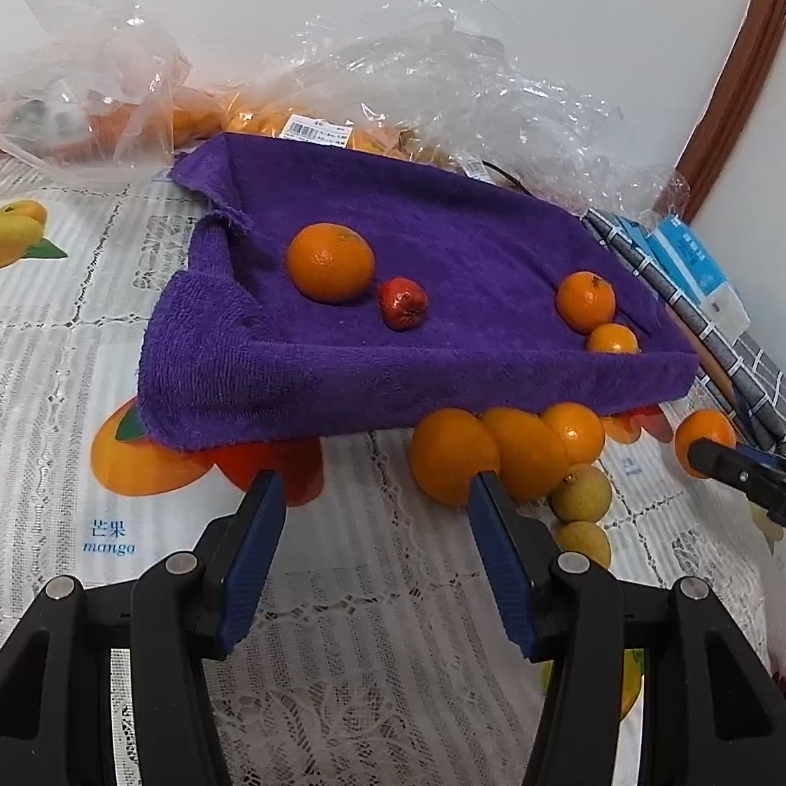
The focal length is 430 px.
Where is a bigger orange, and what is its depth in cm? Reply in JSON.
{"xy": [328, 262], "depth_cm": 18.3}
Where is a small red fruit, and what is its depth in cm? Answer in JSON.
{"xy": [402, 299], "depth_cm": 19.4}
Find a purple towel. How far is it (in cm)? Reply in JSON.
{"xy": [243, 360], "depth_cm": 12.0}
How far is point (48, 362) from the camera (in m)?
0.132
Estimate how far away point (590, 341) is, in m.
0.247
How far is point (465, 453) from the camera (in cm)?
14.0
